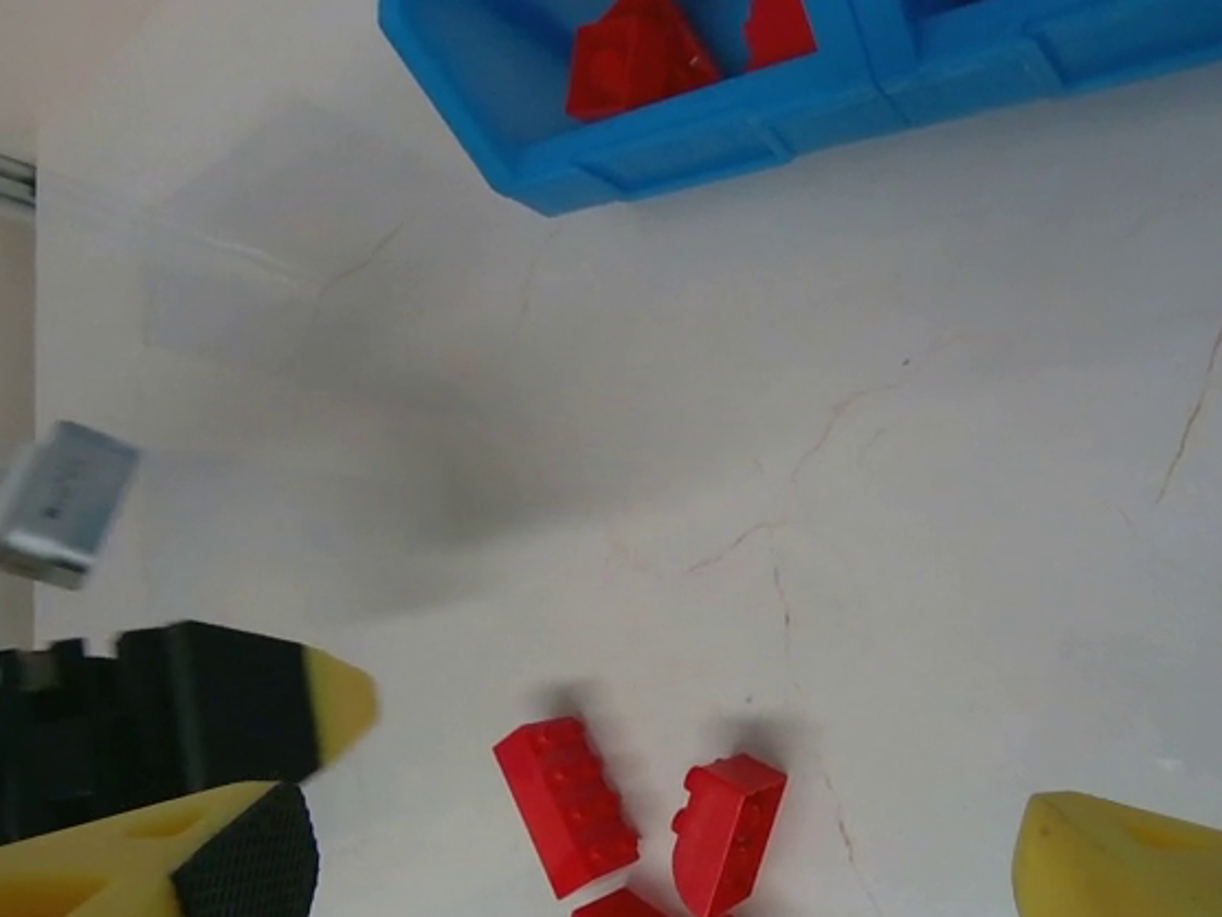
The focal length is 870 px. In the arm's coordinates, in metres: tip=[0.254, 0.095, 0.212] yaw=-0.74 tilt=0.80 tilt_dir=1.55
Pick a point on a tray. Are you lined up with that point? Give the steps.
Tray: pixel (675, 152)
Where the gripper would land if lowered vertically: (1039, 689)
Error right in the image ~ -0.098 m
Error up in the image ~ 0.179 m
Image right, in the arm's axes = (cos(yaw), sin(yaw)) = (cos(-0.74), sin(-0.74)) = (0.738, -0.674)
Image up, in the arm's axes = (-sin(yaw), cos(yaw)) = (0.674, 0.738)
Move = error right * image right + error up * image up = -0.098 * (0.738, -0.674) + 0.179 * (0.674, 0.738) = (0.048, 0.198) m
Goal = tip + move = (0.254, 0.095) + (0.048, 0.198) = (0.302, 0.293) m
Distance to move = sqrt(0.048**2 + 0.198**2) = 0.204 m
Lined up (within 0.02 m)? 0.204 >= 0.02, so no
